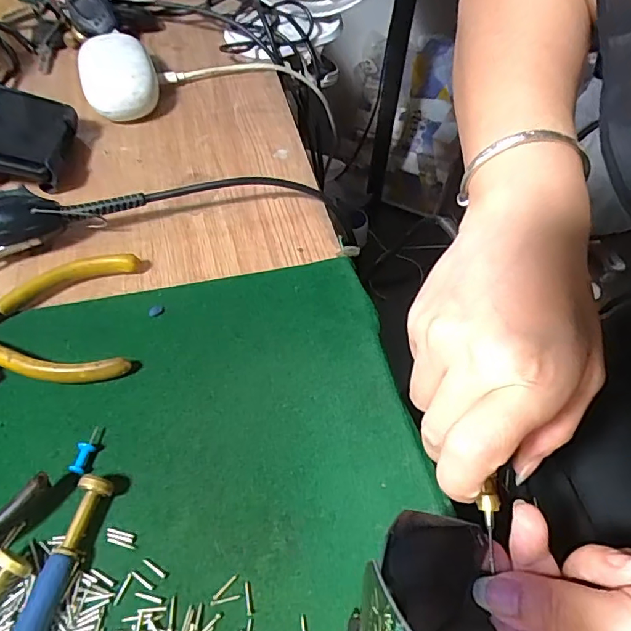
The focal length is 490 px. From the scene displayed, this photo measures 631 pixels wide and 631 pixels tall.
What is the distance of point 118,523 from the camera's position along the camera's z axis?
0.715ft

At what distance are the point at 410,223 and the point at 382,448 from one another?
1188mm

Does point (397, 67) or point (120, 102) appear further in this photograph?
point (397, 67)

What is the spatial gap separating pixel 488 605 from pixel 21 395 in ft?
0.773

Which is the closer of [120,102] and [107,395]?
[107,395]

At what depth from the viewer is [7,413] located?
24.6 cm

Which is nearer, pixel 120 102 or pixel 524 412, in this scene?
pixel 524 412

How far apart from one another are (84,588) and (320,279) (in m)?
0.191

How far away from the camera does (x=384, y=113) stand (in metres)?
1.279

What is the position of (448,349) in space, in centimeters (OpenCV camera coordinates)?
(5.2, 1.3, 19.3)

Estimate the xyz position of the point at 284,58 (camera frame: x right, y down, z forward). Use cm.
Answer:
(-2.8, -23.3, 44.8)

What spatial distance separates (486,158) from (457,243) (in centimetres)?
4.0

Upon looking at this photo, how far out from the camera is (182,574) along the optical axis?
0.207 m

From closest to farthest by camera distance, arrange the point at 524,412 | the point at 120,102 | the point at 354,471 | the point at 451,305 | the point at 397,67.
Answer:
the point at 524,412 < the point at 451,305 < the point at 354,471 < the point at 120,102 < the point at 397,67

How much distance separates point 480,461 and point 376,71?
133.1 centimetres

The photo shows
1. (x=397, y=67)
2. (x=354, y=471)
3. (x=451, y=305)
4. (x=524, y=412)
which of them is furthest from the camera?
(x=397, y=67)

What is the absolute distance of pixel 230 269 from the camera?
0.306 m

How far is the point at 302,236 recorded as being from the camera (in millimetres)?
320

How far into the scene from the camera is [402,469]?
0.763 feet

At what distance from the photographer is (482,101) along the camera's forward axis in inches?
9.60

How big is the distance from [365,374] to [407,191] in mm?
1224

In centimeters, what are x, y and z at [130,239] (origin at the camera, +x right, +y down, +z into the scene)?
(-11.9, -4.9, 31.9)

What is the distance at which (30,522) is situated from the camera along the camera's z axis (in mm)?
216
